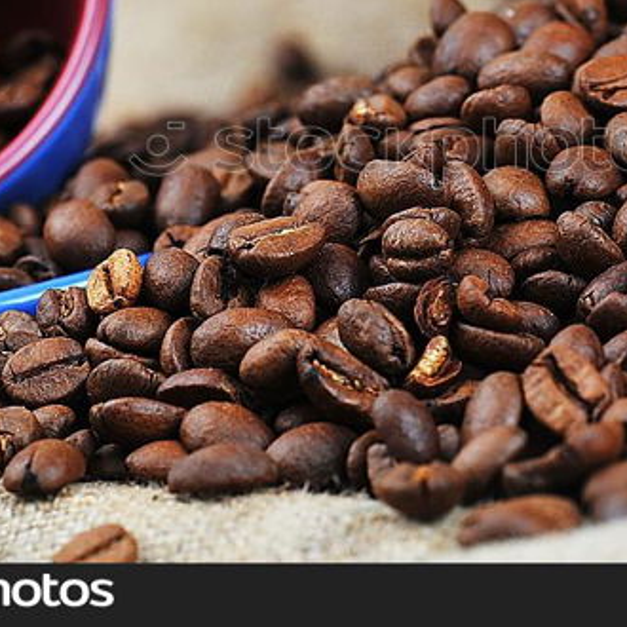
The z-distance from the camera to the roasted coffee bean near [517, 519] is 20.1 cm.
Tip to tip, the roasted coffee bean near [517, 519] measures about 1.2 cm.
